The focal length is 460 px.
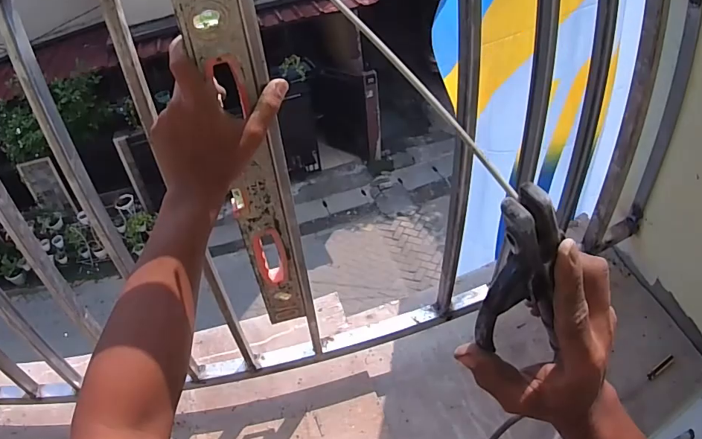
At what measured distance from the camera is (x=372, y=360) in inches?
36.95

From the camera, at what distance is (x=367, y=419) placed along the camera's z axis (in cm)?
84.4

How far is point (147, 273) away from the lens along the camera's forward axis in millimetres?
360

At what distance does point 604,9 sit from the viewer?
1.714 feet

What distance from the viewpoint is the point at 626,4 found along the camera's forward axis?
828 millimetres

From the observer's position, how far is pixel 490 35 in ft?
3.782

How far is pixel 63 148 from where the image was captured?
0.408 meters

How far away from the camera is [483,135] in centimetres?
130.1

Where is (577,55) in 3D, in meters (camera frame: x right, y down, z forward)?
(0.547, -0.350, 0.933)

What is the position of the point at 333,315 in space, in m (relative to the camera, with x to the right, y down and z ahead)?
(-0.034, 0.212, 0.999)

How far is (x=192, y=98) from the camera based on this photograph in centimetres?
39.1
